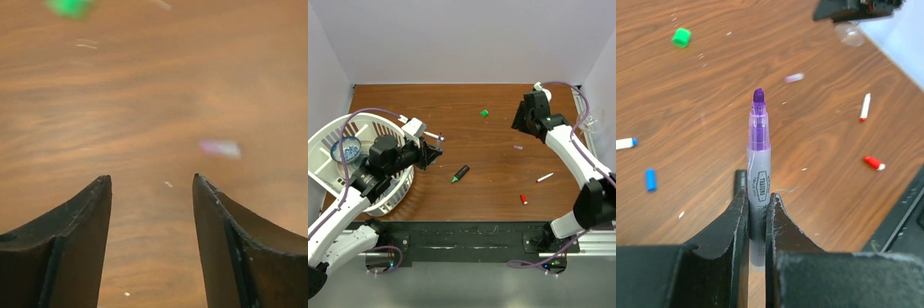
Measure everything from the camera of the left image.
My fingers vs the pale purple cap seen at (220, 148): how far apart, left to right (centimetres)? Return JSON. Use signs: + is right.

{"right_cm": 7.1}

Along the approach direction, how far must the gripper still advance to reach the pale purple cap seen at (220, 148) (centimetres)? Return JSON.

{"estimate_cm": 11.7}

